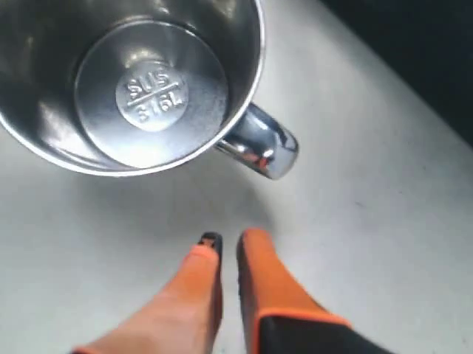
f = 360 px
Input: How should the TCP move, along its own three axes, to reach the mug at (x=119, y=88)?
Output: left: 5.7 cm, up: 4.3 cm and forward: 8.3 cm
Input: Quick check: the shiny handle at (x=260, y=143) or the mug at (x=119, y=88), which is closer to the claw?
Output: closer: the shiny handle
